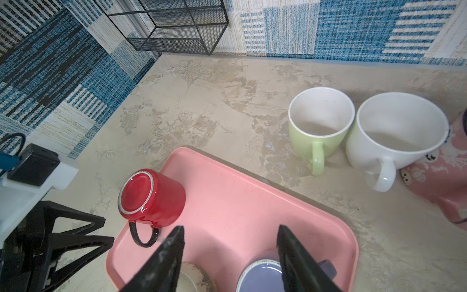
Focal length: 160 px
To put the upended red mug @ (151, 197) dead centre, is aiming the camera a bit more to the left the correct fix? yes
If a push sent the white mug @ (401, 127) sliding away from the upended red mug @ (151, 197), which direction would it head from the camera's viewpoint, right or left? right
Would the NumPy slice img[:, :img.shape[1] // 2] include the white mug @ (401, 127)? no
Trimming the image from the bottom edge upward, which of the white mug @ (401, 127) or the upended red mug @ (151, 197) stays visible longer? the white mug
